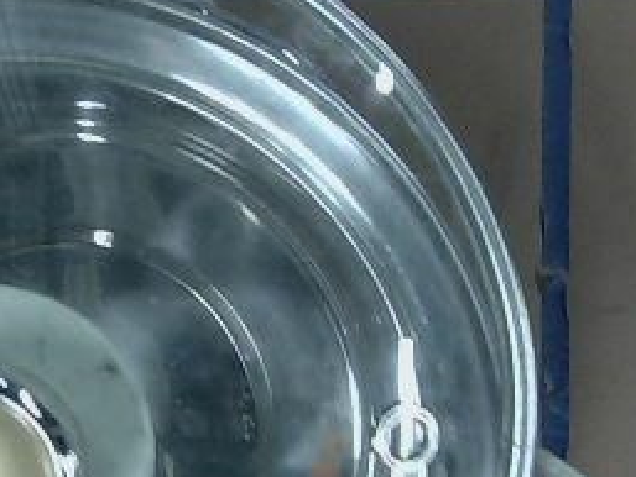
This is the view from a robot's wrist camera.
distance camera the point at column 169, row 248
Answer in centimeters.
36.1 centimeters

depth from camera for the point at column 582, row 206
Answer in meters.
0.421 meters

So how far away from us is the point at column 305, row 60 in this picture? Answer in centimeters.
28.4 centimeters

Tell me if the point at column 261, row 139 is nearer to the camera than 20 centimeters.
no

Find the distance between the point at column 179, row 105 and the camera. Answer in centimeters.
29.6 centimeters

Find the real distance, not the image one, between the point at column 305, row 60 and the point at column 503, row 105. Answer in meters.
0.152 meters

